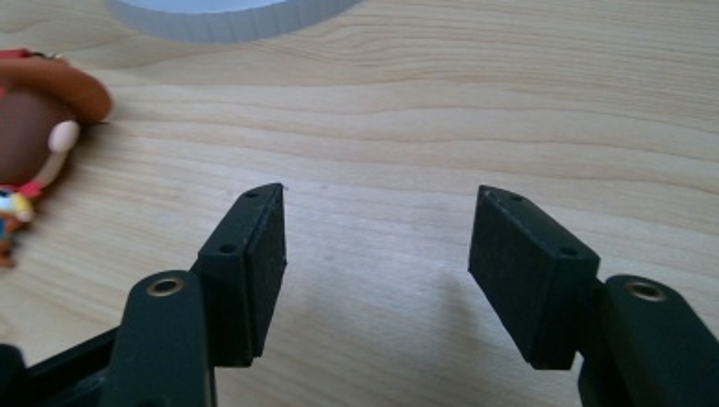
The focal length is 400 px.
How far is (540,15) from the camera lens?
18.4 centimetres

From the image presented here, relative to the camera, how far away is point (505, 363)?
0.109 m

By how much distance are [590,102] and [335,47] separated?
0.106 metres

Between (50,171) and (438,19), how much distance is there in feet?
0.549

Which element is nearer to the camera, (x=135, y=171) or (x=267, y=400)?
(x=267, y=400)

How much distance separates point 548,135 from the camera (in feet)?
0.485

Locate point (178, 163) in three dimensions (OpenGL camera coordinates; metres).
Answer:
(-0.067, 0.015, -0.146)

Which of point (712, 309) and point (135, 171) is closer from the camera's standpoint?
point (712, 309)

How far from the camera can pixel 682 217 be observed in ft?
0.427

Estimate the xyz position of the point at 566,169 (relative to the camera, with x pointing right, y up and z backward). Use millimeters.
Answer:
(71, 12, -140)

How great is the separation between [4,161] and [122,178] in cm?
3.4

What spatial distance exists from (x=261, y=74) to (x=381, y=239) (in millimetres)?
91

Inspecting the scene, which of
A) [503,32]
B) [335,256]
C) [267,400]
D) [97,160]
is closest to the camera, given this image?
[267,400]

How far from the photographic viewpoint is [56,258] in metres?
0.127

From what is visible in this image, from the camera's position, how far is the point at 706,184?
0.136m

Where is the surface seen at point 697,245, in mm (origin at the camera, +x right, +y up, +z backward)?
(103, -13, -125)

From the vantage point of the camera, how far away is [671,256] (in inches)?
4.86

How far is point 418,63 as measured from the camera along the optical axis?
0.169m

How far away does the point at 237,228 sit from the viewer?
7.8 cm

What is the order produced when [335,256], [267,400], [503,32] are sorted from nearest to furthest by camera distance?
[267,400], [335,256], [503,32]

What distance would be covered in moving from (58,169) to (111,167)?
0.65 inches

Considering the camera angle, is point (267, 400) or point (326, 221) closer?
point (267, 400)

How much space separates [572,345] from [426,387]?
4.4cm
